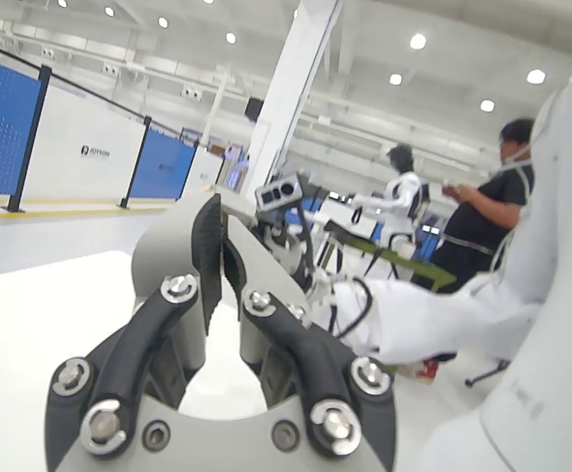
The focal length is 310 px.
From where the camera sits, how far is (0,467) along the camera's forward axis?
229mm

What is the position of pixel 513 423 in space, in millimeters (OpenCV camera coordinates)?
(160, 132, 235)

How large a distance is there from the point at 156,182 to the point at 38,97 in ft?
6.948

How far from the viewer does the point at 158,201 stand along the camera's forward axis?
4336 mm

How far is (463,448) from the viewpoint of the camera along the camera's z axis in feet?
0.862

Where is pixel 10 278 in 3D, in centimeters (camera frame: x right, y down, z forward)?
(-49.3, 8.0, 46.5)

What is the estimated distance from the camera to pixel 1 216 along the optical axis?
1845 mm

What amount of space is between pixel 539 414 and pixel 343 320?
0.680 feet

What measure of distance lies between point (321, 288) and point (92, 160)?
10.485ft

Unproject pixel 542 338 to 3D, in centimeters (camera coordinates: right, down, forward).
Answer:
(19.3, 7.7, 25.5)

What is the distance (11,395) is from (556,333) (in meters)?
0.522

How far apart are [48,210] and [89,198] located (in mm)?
608

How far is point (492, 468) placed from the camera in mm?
229

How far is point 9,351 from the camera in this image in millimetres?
342

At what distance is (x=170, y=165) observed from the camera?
4183 millimetres

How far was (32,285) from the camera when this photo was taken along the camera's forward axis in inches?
18.94

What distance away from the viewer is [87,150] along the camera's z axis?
2.622 m
